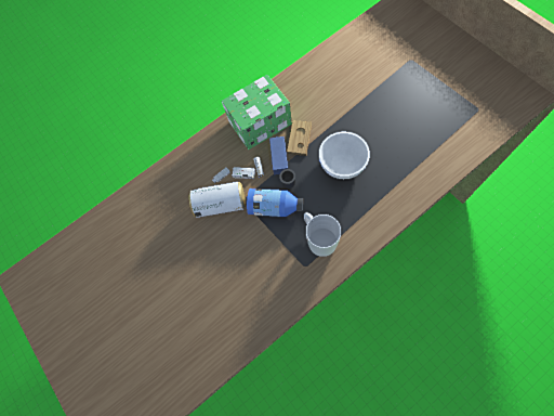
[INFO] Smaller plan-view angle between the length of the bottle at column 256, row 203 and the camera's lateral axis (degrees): 6
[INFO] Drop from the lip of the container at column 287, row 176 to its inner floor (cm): 2.9
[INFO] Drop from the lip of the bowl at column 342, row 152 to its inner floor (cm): 4.9
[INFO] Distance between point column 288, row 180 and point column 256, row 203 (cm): 11.7
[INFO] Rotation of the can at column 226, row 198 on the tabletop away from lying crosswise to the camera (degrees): 9
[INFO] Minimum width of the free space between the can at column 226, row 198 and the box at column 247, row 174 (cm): 3.0
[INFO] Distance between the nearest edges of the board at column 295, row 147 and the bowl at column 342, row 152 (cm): 4.2
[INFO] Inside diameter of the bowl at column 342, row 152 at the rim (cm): 11.0
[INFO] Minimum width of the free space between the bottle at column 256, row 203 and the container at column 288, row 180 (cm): 2.0
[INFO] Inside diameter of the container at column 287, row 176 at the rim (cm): 3.0
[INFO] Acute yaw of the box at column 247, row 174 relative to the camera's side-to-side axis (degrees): 6
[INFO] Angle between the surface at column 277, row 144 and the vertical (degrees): 90
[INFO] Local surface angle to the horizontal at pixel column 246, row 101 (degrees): 0
